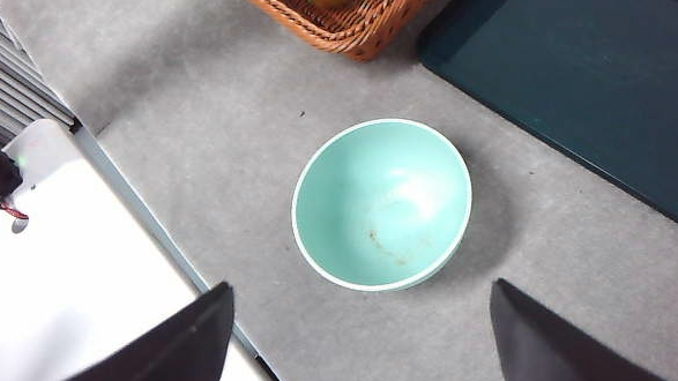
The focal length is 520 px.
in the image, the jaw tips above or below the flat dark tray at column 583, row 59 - below
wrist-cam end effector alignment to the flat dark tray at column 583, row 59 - 16.8 cm right and 0.9 cm up
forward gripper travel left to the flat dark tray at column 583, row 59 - 29.5 cm
